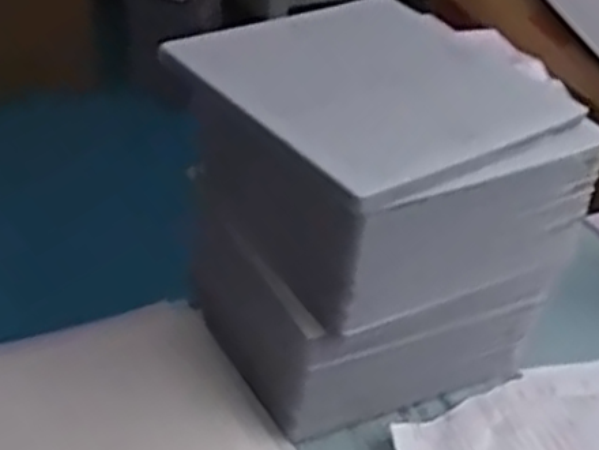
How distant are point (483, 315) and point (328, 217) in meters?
0.16

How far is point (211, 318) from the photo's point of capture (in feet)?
2.13

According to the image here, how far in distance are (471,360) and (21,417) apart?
288 millimetres

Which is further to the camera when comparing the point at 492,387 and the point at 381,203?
the point at 492,387

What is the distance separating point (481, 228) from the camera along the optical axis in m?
0.53

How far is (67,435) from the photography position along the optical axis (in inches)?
22.62

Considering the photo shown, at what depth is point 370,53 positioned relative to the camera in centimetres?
58.4

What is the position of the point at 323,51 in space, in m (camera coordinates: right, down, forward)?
(0.015, -0.104, 0.573)

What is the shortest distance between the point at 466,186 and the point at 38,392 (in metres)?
0.30

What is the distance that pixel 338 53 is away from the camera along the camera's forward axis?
22.58 inches

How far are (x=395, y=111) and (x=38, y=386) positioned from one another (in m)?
0.28

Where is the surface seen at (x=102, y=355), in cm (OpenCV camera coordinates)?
(-12.9, 8.6, 62.1)

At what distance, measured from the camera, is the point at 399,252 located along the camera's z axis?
49.9 centimetres

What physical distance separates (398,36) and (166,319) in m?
0.24

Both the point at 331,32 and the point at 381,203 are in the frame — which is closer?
the point at 381,203

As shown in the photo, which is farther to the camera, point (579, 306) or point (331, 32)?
point (579, 306)

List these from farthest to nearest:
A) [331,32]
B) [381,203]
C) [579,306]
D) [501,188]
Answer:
[579,306]
[331,32]
[501,188]
[381,203]

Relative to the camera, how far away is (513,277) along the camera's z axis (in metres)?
0.57

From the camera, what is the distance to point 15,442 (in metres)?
0.56

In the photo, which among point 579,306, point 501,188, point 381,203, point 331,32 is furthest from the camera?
point 579,306

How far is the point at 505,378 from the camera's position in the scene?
0.64 meters

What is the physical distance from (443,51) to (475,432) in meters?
0.24

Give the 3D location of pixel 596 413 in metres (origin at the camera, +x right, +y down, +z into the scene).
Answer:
(0.199, 0.126, 0.620)
